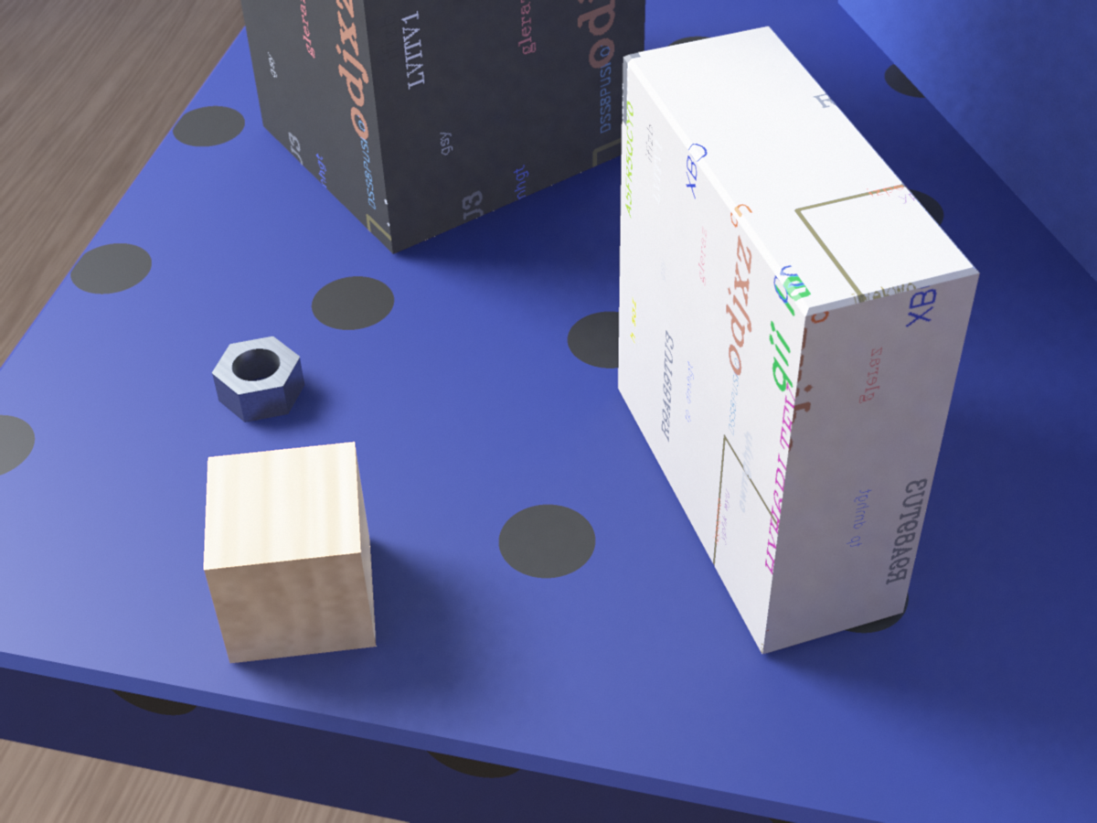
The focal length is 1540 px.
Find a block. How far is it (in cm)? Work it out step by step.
Position in the image: (289, 552)
Opposite edges: (275, 451), (297, 655)
Size in pixels = √((297 - 275)² + (655 - 451)²) = 205 px
Physical size ≈ 3.7 cm
Distance from the camera = focal length · physical size / size in pixels = 1540 · 3.7 / 205 = 27.8 cm
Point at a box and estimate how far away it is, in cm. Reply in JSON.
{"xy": [782, 331], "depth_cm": 23.1}
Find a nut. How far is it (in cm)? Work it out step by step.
Position in the image: (252, 367)
Opposite edges: (216, 387), (301, 371)
Size in pixels = √((301 - 216)² + (387 - 371)²) = 86 px
Physical size ≈ 1.8 cm
Distance from the camera = focal length · physical size / size in pixels = 1540 · 1.8 / 86 = 32.2 cm
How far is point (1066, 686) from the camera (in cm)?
27.3
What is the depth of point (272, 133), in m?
0.40
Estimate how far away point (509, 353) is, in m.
0.34
